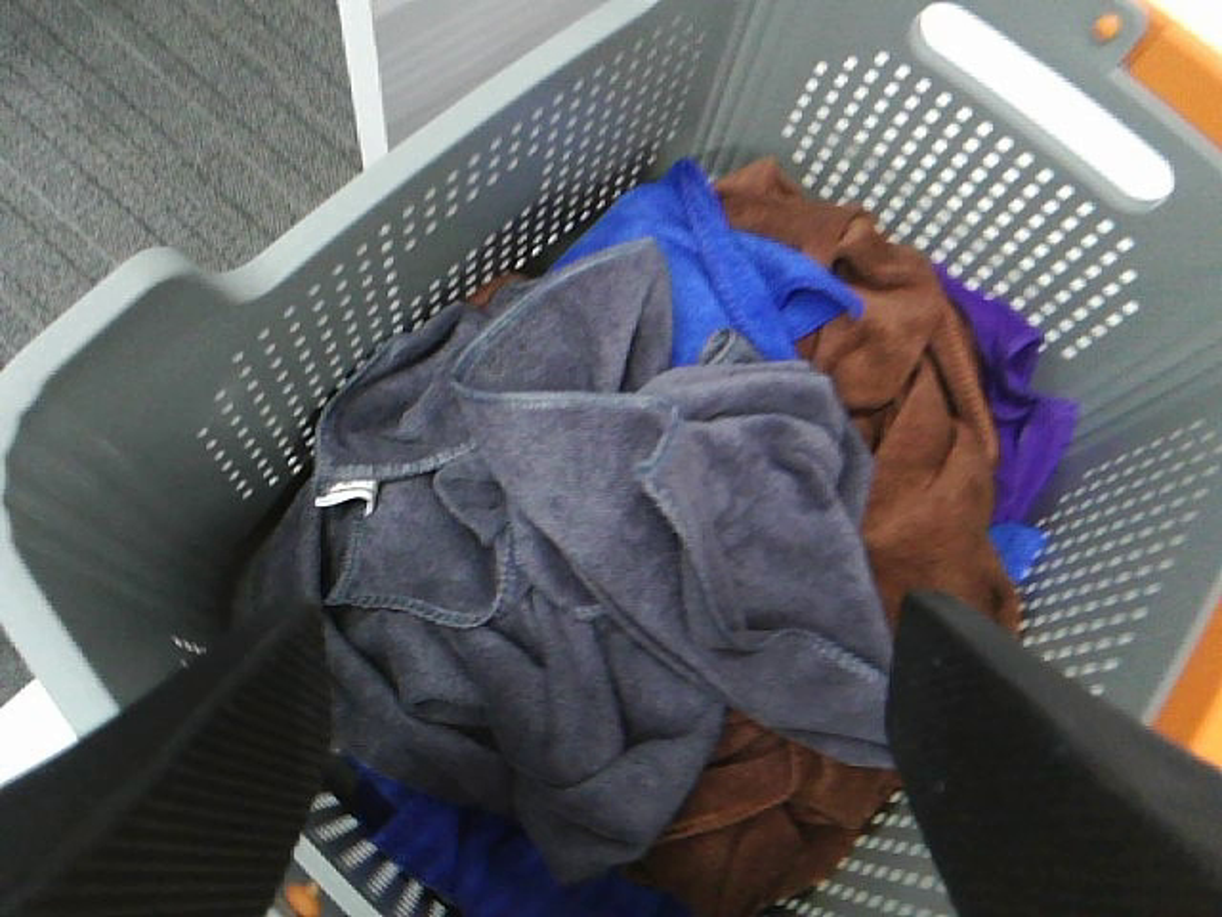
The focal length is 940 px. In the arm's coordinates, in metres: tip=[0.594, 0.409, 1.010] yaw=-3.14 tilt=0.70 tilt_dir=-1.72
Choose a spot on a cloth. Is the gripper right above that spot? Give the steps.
Cloth: pixel (739, 281)
Where the gripper would land: (510, 708)
Gap right in the picture ≈ 0.088 m
Gap up in the picture ≈ 0.172 m
Picture right, in the arm's axes = (cos(yaw), sin(yaw)) = (cos(-3.14), sin(-3.14)) = (-1.000, -0.002)
Picture up, in the arm's axes = (-sin(yaw), cos(yaw)) = (0.002, -1.000)
Move = gap right × picture right + gap up × picture up = 0.088 × (-1.000, -0.002) + 0.172 × (0.002, -1.000) = (-0.088, -0.172) m
New position = tip + move = (0.594, 0.409) + (-0.088, -0.172) = (0.506, 0.237) m
Distance to move = √((-0.088)² + (-0.172)²) = 0.193 m
Lined up (within 0.02 m)? 0.193 ≥ 0.02, so no
